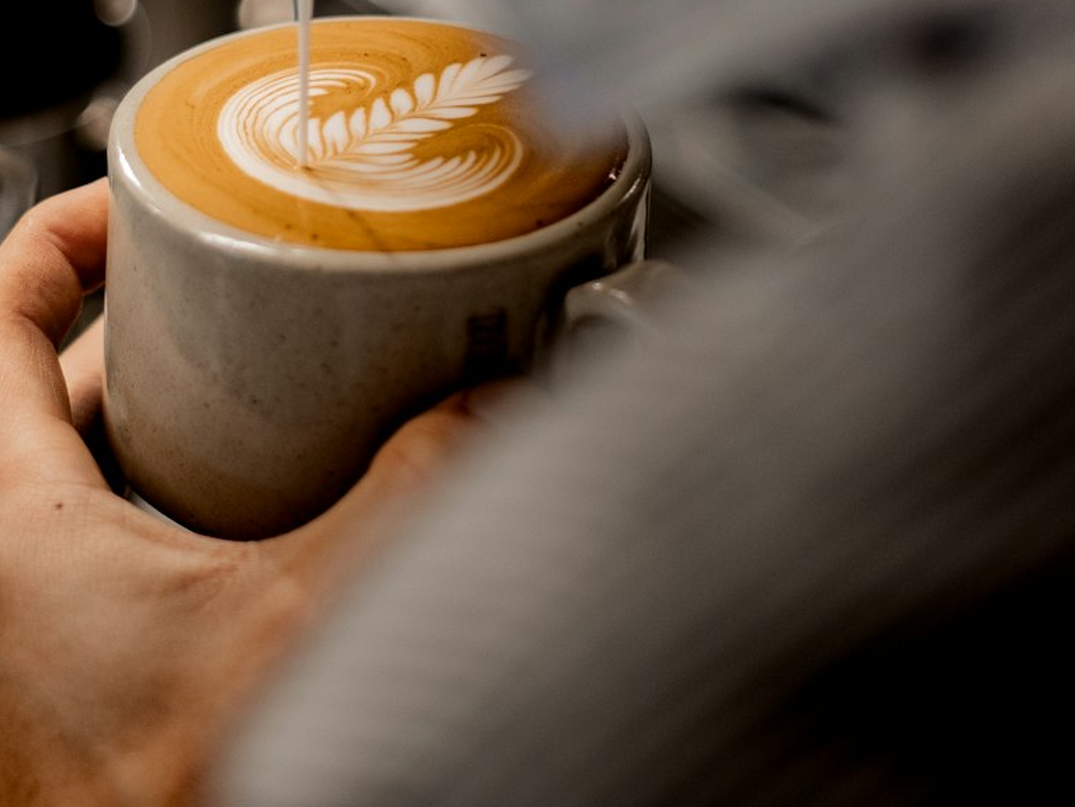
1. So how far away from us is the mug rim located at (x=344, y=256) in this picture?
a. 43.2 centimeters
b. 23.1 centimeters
a. 43.2 centimeters
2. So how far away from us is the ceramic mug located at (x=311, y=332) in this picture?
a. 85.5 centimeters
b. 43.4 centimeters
b. 43.4 centimeters
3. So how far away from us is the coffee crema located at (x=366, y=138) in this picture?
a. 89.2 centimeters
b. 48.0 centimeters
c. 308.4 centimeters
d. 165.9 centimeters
b. 48.0 centimeters
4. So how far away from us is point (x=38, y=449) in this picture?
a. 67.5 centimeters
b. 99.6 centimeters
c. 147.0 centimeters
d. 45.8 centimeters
d. 45.8 centimeters
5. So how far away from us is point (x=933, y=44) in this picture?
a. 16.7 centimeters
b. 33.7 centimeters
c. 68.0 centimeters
b. 33.7 centimeters
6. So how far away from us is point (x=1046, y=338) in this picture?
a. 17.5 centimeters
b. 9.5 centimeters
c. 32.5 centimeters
c. 32.5 centimeters
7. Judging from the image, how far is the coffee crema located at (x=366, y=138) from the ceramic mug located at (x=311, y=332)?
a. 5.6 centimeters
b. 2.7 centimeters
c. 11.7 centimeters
a. 5.6 centimeters
